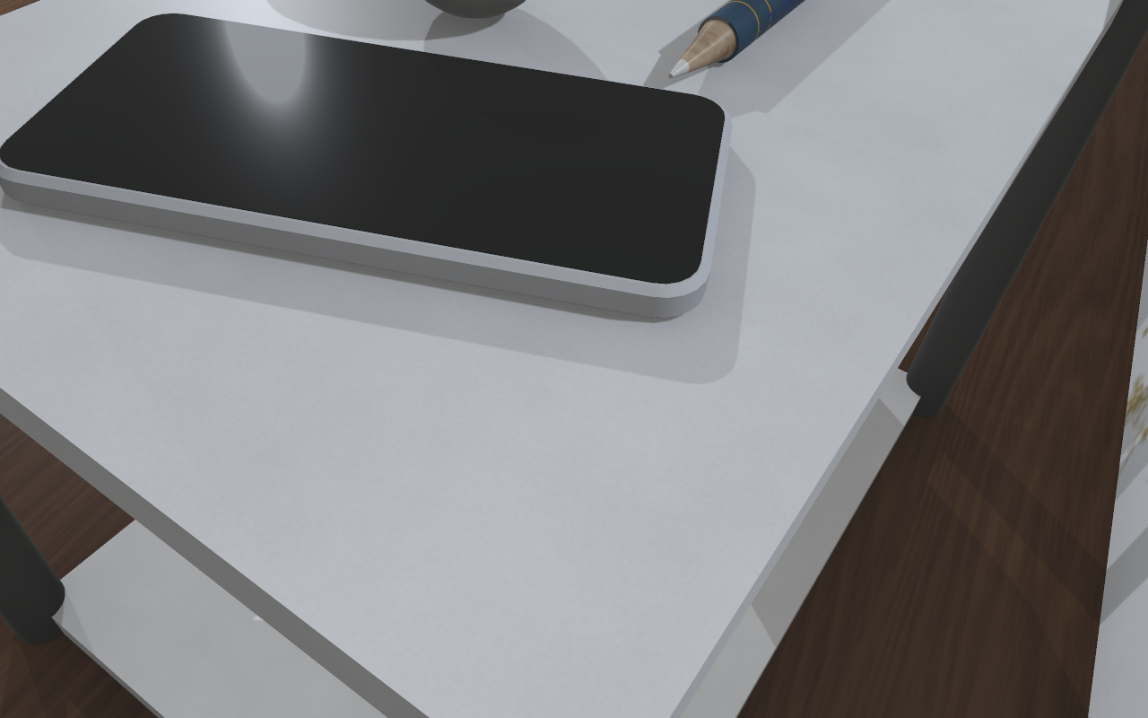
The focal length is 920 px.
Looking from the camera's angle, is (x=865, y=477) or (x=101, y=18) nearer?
(x=101, y=18)

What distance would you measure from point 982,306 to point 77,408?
1.119 ft

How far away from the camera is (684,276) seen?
0.17 metres

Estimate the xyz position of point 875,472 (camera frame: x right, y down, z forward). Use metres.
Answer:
(0.129, 0.049, 0.393)

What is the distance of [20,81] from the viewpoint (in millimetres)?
211

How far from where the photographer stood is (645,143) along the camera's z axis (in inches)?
7.63

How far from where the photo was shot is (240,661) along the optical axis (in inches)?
12.65

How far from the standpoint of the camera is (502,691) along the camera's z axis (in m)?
0.12

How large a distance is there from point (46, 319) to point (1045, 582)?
1.216ft

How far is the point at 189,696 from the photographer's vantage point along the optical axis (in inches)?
12.29

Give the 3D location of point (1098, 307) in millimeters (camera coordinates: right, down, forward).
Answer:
(282, -28, 493)

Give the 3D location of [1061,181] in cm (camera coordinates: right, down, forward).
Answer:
(17.8, -6.5, 33.5)

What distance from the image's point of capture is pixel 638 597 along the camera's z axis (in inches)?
5.15

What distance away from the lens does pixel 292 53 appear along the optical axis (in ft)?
0.69

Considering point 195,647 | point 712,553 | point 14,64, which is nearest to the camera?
point 712,553

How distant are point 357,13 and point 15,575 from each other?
217 mm

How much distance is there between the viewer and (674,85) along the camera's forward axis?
0.23 meters

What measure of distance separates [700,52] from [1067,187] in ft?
1.46

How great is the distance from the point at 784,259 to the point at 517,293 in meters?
0.05

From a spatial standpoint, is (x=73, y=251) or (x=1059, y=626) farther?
(x=1059, y=626)

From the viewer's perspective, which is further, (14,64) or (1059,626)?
(1059,626)

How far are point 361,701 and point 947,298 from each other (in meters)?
0.28

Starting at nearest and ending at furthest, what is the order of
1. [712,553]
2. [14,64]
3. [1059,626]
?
[712,553] < [14,64] < [1059,626]
